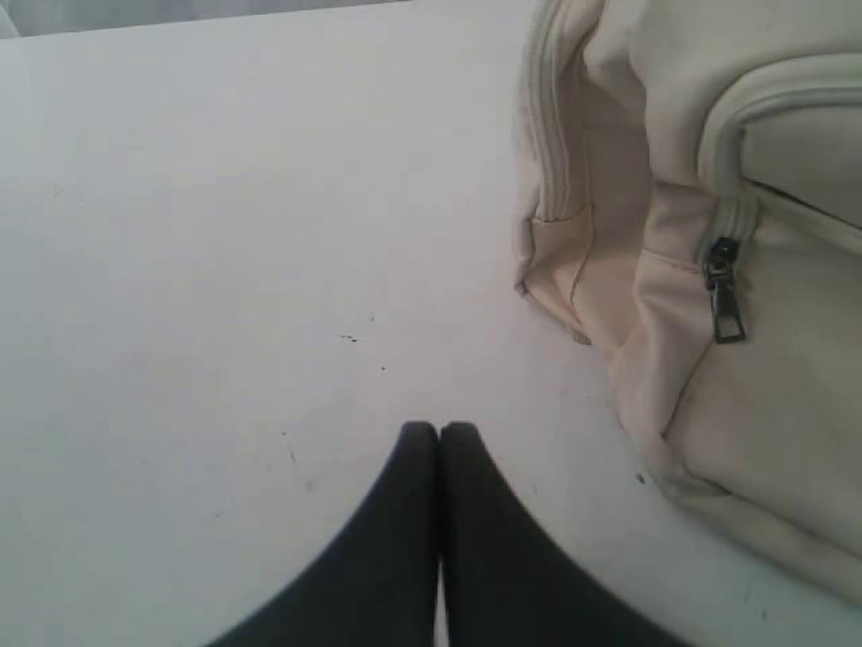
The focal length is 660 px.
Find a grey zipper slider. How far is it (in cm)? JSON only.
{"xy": [729, 330], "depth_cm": 25.5}
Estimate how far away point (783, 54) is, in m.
0.151
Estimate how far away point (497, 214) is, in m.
0.390
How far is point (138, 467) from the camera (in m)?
0.277
